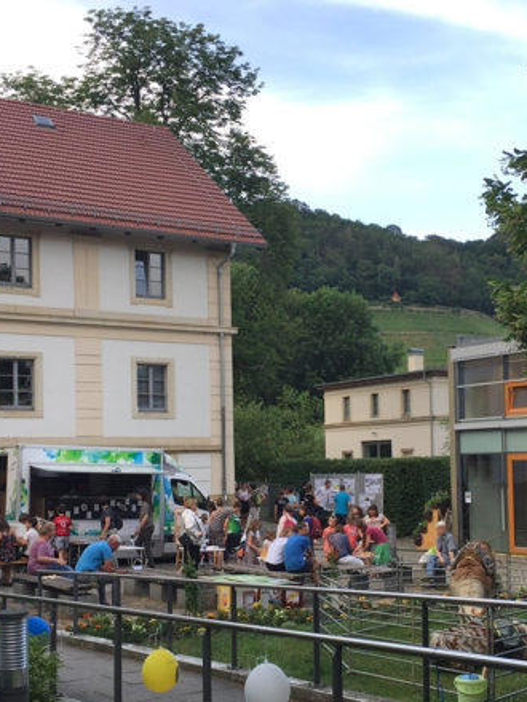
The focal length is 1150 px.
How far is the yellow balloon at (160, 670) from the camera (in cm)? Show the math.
Edge pixels: (160, 647), (160, 692)
Real span ≈ 34.2 cm
Span in pixels = 692 - 647 = 45 px
Depth = focal length · real span / span in pixels = 1150 · 34.2 / 45 = 874.0 cm
